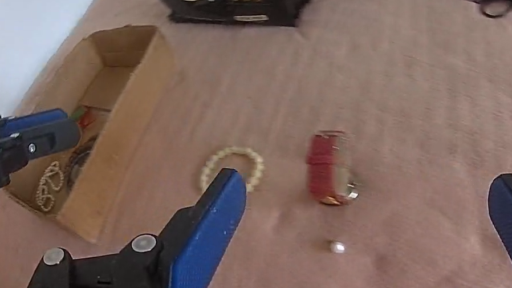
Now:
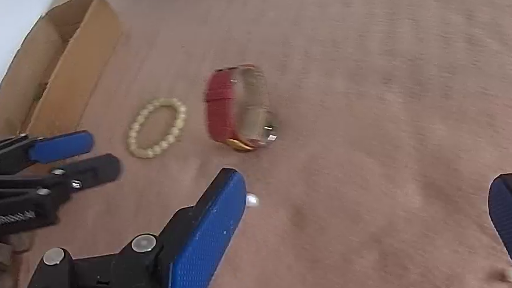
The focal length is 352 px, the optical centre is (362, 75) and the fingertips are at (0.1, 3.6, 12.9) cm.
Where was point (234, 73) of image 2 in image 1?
[336, 141]
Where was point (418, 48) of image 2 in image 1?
[476, 124]
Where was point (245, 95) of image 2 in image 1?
[338, 159]
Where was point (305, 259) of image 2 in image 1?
out of view
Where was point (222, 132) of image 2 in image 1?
[324, 192]
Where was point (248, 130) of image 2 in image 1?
[337, 188]
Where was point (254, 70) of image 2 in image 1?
[342, 135]
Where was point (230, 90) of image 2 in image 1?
[333, 157]
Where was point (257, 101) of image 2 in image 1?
[341, 161]
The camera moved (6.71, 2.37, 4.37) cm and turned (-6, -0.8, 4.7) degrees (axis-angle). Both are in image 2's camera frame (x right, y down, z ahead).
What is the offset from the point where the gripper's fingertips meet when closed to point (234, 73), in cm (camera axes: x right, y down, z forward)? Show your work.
Match in image 1: (336, 141)
Lens distortion: small
Corrected for the turn = (336, 141) rotated by (6, 0.8, -4.7) degrees = (345, 105)
Shift in x = 345 − 234 = 111 px
Pixels from centre = 345 − 362 = -17 px
Depth = (focal length × move right − pixels from centre × move ahead) ÷ shift = (352 × 6.71 − (-17) × 4.37) ÷ 111 = (2361.92 − (-74.29)) ÷ 111 = 2436.21 ÷ 111 = 21.9 cm
Right of the camera ≈ -8.4 cm
Down from the camera ≈ -0.2 cm
From the fingertips = (right, down, depth) − fingertips = (-8.4, -0.2, 21.9) − (0.1, 3.6, 12.9) = (-8.5, -3.8, 9.0) cm
If I closed now, would that point be between the fingertips? no
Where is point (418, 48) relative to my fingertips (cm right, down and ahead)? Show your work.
Match in image 1: (476, 124)
Lens distortion: too large to triangulate
Estimated depth ≈ 26.5 cm
Right of the camera = (x − centre x) × depth ÷ focal length = (418 − 362) × 26.5 ÷ 352 = 4.2 cm
Down from the camera = (y − centre y) × depth ÷ focal length = (48 − 75) × 26.5 ÷ 352 = -2.0 cm
From the fingertips = (right, down, depth) − fingertips = (4.2, -2.0, 26.5) − (0.1, 3.6, 12.9) = (4.1, -5.6, 13.6) cm
If I closed now, would that point be between the fingertips? no
